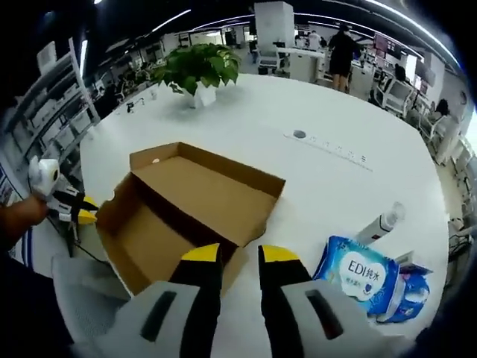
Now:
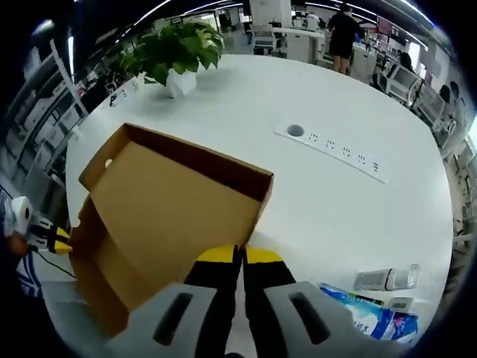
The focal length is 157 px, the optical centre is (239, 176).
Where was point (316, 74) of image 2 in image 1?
[316, 92]
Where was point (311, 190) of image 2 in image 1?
[313, 174]
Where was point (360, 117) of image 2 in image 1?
[351, 125]
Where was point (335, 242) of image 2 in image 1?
[335, 209]
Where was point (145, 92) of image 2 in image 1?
[166, 102]
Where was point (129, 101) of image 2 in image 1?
[148, 109]
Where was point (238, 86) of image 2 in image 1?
[251, 101]
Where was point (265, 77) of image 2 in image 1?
[273, 94]
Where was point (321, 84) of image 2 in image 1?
[320, 100]
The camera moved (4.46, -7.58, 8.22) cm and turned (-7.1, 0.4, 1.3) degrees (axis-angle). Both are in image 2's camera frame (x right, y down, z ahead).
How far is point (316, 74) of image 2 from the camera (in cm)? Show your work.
In image 1: (316, 92)
Lens distortion: too large to triangulate
Depth ≈ 52.1 cm
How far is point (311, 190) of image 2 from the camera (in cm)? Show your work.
In image 1: (313, 174)
Lens distortion: too large to triangulate
Depth ≈ 25.5 cm
